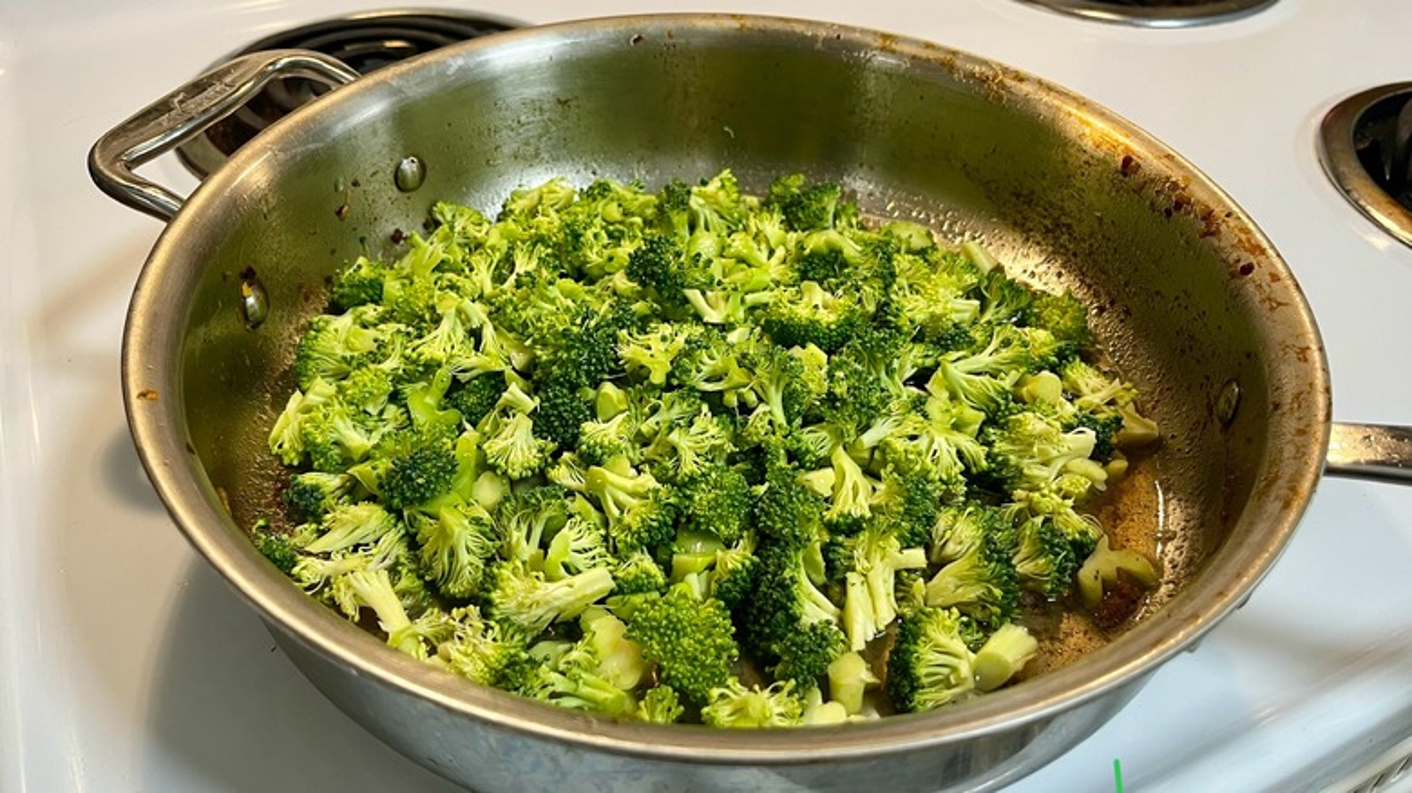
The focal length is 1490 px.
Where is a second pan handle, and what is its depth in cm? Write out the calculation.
Pixel: (194, 120)
Opposite edges: (95, 181), (319, 53)
Size in pixels = sqrt((319 - 95)**2 + (181 - 53)**2) = 258 px
True size ~ 7.5 cm
Depth = focal length * true size / size in pixels = 1490 * 7.5 / 258 = 43.3 cm
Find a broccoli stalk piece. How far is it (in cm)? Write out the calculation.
Pixel: (543, 594)
Opposite edges: (489, 598), (612, 589)
Size in pixels = sqrt((612 - 489)**2 + (598 - 589)**2) = 123 px
True size ~ 3.2 cm
Depth = focal length * true size / size in pixels = 1490 * 3.2 / 123 = 38.8 cm
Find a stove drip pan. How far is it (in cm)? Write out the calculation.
Pixel: (341, 44)
Opposite edges: (178, 149), (511, 22)
Size in pixels = sqrt((511 - 178)**2 + (149 - 22)**2) = 356 px
True size ~ 13.9 cm
Depth = focal length * true size / size in pixels = 1490 * 13.9 / 356 = 58.2 cm
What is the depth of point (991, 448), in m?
0.441
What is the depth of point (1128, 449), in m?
0.456
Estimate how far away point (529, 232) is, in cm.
49.3
